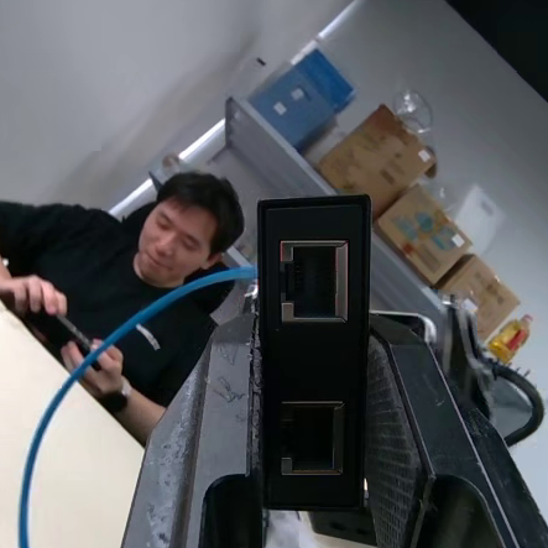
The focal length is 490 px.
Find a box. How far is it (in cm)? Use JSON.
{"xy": [312, 350], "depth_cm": 8.8}
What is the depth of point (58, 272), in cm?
99.8
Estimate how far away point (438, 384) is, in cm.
7.1
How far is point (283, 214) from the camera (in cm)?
8.9
